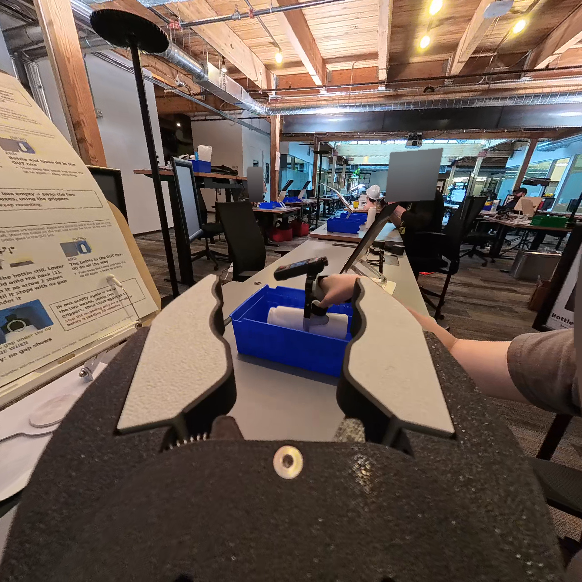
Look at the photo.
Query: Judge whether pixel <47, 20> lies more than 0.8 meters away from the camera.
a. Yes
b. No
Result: a
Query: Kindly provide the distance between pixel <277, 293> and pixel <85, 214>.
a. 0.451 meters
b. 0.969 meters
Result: a
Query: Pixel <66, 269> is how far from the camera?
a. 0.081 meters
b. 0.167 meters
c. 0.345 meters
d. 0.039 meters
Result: c
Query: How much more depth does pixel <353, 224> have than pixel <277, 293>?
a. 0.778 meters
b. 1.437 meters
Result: b
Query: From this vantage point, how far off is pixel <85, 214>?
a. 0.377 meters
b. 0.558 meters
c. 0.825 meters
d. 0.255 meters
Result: a
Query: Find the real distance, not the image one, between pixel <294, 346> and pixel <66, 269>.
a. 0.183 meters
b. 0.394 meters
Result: b
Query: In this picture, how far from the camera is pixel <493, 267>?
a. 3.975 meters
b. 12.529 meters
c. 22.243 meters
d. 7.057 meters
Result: a
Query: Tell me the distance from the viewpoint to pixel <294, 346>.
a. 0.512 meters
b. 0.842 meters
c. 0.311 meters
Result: a
